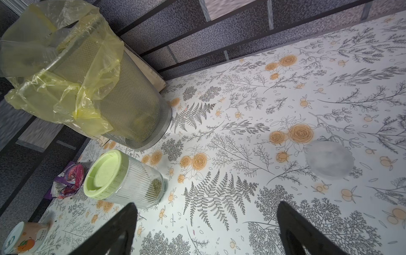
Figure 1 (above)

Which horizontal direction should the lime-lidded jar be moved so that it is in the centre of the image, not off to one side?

Right.

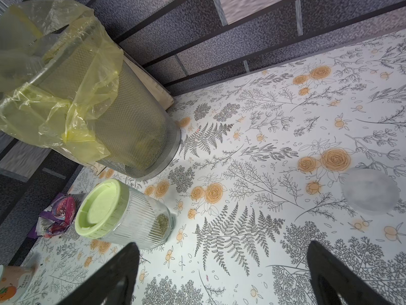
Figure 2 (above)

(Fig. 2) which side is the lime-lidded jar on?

Left.

